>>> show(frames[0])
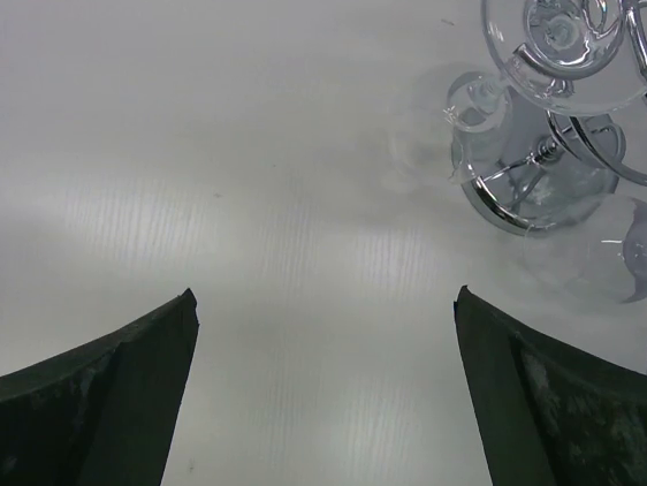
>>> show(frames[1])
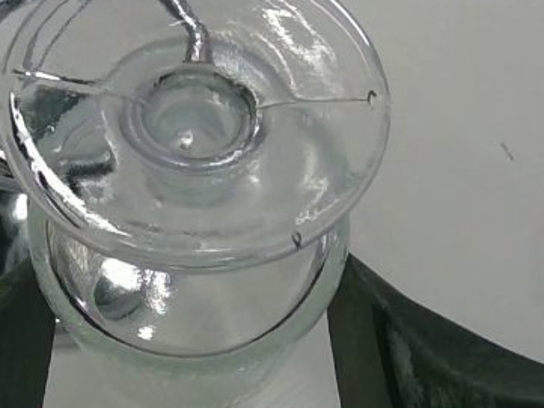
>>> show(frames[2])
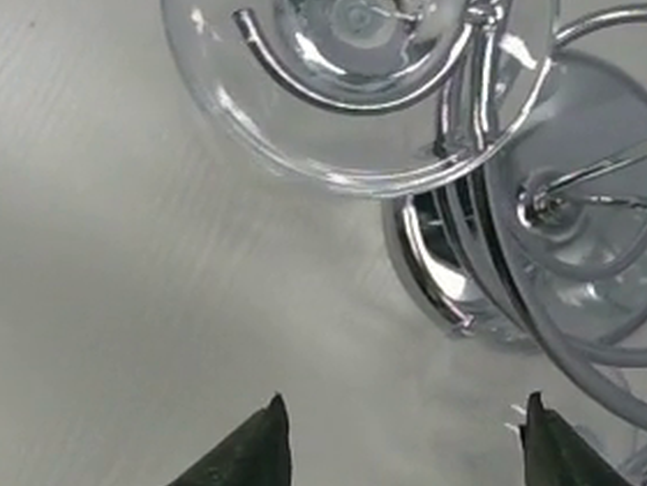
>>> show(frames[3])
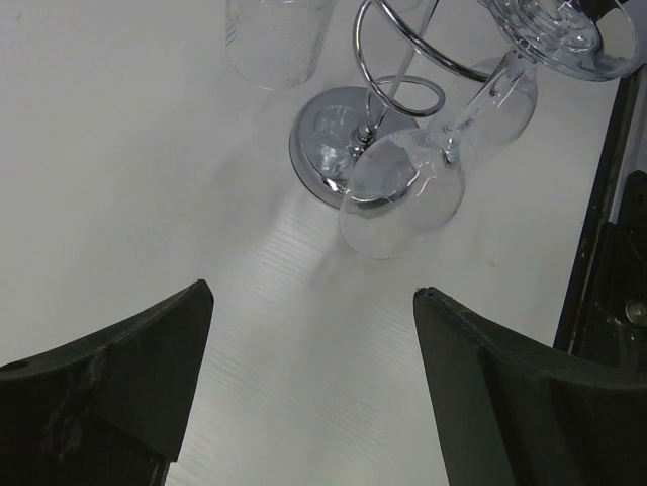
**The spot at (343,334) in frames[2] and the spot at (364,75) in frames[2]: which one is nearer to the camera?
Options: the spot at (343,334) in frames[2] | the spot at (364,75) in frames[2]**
the spot at (364,75) in frames[2]

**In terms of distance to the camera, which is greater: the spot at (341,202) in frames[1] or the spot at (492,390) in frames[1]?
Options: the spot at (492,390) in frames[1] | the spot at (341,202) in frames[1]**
the spot at (341,202) in frames[1]

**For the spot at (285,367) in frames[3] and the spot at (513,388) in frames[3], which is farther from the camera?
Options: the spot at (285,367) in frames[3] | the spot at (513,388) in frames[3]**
the spot at (285,367) in frames[3]

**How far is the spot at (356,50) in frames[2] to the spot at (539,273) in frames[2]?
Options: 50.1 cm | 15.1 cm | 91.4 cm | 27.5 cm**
27.5 cm

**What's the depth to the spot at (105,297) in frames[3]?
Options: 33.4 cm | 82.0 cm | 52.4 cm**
33.4 cm

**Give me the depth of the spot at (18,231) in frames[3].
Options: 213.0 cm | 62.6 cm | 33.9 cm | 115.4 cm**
33.9 cm

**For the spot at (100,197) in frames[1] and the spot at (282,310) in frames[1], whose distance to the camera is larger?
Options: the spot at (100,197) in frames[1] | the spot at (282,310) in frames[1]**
the spot at (282,310) in frames[1]

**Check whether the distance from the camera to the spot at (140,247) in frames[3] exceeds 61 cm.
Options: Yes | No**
No

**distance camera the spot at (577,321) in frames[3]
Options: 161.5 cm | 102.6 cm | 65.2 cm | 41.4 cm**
41.4 cm

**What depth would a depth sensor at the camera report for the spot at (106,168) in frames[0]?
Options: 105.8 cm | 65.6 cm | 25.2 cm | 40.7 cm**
40.7 cm

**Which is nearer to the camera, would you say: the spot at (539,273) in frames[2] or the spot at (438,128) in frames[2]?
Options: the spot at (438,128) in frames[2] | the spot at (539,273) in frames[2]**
the spot at (438,128) in frames[2]

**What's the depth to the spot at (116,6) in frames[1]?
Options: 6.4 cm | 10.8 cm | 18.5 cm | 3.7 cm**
10.8 cm

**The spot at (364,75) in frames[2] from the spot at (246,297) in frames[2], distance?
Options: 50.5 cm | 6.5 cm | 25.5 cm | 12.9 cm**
25.5 cm

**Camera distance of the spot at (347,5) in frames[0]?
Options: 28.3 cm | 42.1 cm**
42.1 cm

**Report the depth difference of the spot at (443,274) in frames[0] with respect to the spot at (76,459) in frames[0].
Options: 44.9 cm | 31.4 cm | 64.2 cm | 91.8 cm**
31.4 cm

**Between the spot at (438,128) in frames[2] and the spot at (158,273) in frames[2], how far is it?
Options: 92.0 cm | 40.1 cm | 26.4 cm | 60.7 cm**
26.4 cm

